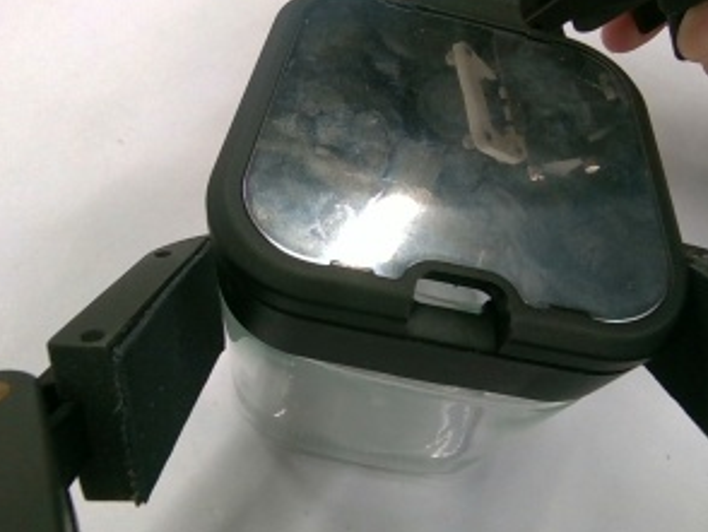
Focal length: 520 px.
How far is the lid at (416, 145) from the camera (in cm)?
8.4
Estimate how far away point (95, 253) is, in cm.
16.0
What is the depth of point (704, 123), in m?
0.26
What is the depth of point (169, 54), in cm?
21.5
